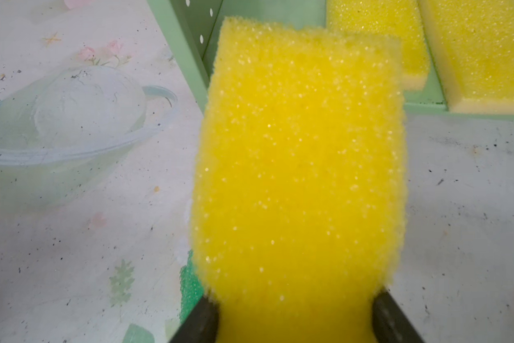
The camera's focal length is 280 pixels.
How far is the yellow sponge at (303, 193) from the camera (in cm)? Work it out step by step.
Actual size ~ 6.8 cm
Opposite edges: (194, 188), (406, 198)
Size in the image = sqrt((406 - 194)**2 + (198 - 188)**2) = 212 px
Depth = focal length * actual size / size in the image = 280 * 6.8 / 212 = 9.0 cm
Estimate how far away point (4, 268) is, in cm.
25.9
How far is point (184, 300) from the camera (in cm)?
24.1
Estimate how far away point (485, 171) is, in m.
0.302
